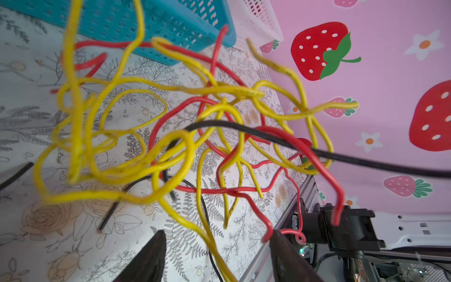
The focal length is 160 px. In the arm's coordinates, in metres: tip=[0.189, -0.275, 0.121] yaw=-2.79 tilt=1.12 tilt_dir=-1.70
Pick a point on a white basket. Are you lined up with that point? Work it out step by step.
White basket: at (256, 22)
Where the gripper would land if it went straight down: (143, 236)
Offset right in the image ≈ 0.101 m
Offset up in the image ≈ 0.342 m
Image right, in the arm's axes = (cos(yaw), sin(yaw)) = (cos(-2.79), sin(-2.79)) = (-0.939, -0.344)
Image up, in the arm's axes = (-sin(yaw), cos(yaw)) = (0.344, -0.939)
Move = offset right * image right + offset up * image up = 0.101 * (-0.939, -0.344) + 0.342 * (0.344, -0.939) = (0.023, -0.356) m
Target = tip + move = (0.189, -0.275) + (0.023, -0.356) = (0.212, -0.631) m
Length of the move = sqrt(0.023^2 + (-0.356)^2) = 0.357 m
Lined up (within 0.02 m)? 0.357 >= 0.02, so no
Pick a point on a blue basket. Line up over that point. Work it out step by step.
Blue basket: at (188, 21)
Where the gripper would land if it went straight down: (143, 236)
Offset right in the image ≈ -0.034 m, ignoring height (the point only appears right of the landing spot because of the viewpoint)
Offset up in the image ≈ 0.171 m
Image right, in the arm's axes = (cos(yaw), sin(yaw)) = (cos(-2.79), sin(-2.79)) = (-0.939, -0.344)
Image up, in the arm's axes = (-sin(yaw), cos(yaw)) = (0.344, -0.939)
Move = offset right * image right + offset up * image up = -0.034 * (-0.939, -0.344) + 0.171 * (0.344, -0.939) = (0.091, -0.149) m
Target = tip + move = (0.189, -0.275) + (0.091, -0.149) = (0.280, -0.424) m
Length of the move = sqrt(0.091^2 + (-0.149)^2) = 0.175 m
Lined up before moving (within 0.02 m)? 0.175 >= 0.02, so no
